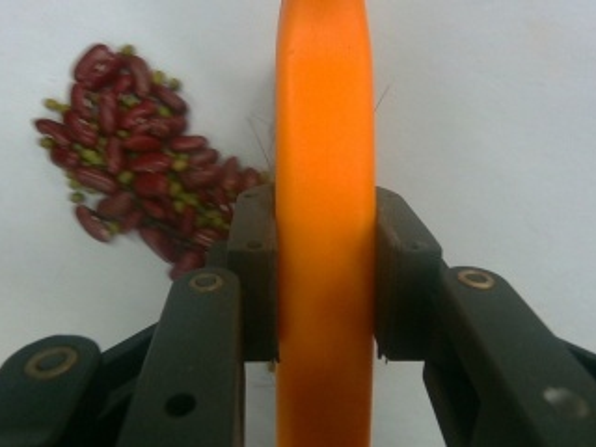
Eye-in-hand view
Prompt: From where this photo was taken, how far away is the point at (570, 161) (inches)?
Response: 6.7 inches

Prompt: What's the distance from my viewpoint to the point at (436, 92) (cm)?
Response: 16.3 centimeters

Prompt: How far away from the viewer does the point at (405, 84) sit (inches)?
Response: 6.4 inches

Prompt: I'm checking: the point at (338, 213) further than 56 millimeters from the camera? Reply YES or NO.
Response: YES

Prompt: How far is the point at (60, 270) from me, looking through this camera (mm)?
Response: 147 millimeters

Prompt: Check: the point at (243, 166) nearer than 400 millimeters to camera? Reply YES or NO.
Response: YES

